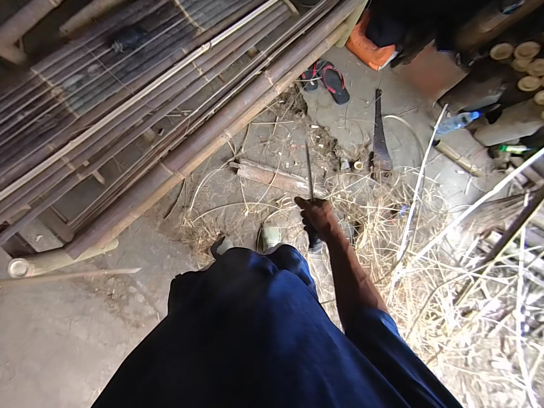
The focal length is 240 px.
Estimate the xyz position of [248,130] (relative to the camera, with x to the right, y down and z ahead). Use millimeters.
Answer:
(-124, -395, 1271)

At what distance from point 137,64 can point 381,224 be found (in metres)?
1.293

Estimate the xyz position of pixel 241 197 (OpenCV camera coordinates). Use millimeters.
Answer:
(-161, -34, 1270)

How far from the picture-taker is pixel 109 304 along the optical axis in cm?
122.1

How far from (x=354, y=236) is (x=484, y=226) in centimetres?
69.1

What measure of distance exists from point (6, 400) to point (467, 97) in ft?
8.689

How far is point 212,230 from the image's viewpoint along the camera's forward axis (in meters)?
1.289

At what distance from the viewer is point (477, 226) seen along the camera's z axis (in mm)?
1267

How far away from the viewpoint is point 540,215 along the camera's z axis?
1.277 metres

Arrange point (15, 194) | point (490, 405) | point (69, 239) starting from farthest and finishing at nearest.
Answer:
1. point (490, 405)
2. point (69, 239)
3. point (15, 194)

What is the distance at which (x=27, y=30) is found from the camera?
796 millimetres

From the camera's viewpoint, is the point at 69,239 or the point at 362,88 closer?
the point at 69,239

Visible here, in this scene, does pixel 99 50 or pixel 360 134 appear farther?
pixel 360 134

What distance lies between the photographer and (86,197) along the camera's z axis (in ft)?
3.696

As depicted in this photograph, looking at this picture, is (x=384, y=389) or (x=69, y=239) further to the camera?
(x=69, y=239)

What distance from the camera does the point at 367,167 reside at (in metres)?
1.289

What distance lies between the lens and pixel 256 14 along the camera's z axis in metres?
0.932

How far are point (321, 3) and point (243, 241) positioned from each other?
3.649 ft

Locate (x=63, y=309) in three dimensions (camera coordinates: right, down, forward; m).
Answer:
(-1.066, 0.540, 1.218)

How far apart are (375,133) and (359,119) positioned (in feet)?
0.384

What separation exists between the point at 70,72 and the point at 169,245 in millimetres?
809

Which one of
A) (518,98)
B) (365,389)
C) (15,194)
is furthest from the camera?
(518,98)

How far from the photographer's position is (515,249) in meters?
1.164
